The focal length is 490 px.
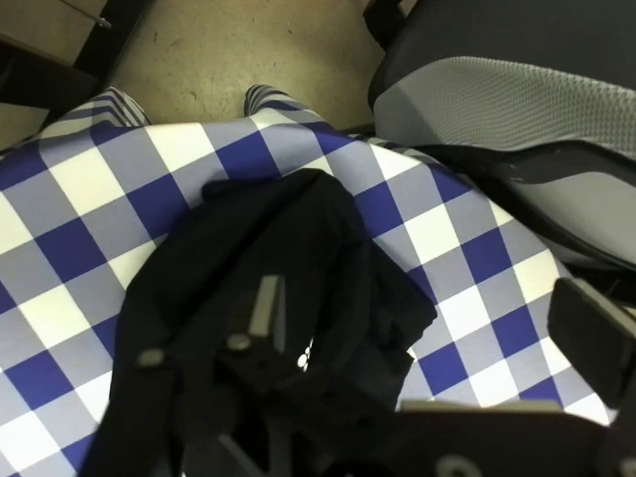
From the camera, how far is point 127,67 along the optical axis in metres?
1.14

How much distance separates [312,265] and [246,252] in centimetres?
5.4

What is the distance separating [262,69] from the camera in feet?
3.92

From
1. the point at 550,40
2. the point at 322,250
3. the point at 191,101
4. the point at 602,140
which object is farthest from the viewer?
the point at 191,101

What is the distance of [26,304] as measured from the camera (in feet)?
1.36

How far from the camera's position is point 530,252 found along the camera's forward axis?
18.64 inches

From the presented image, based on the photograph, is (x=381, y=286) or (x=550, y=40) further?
(x=550, y=40)

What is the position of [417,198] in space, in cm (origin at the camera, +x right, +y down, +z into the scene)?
(9.2, -3.7, 44.8)

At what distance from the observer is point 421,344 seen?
0.48 m

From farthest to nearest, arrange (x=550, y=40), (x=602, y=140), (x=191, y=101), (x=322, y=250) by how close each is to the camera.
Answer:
(x=191, y=101) → (x=550, y=40) → (x=322, y=250) → (x=602, y=140)

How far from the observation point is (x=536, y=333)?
48.8cm

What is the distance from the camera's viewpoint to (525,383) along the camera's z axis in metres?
0.50

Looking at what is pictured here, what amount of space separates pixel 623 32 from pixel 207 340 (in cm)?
73.8

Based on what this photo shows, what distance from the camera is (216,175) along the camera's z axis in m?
0.42

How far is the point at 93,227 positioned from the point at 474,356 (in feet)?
1.24

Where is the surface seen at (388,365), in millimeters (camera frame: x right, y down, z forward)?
(59, 107, 407)

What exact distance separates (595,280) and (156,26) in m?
1.05

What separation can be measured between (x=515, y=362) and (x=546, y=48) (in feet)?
1.53

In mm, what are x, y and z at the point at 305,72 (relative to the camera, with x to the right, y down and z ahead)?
(-32, -413, 1212)

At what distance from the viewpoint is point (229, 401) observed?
0.364 feet

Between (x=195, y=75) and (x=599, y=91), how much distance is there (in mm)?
1029

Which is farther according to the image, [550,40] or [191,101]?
[191,101]

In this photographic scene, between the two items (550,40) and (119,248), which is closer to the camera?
(119,248)
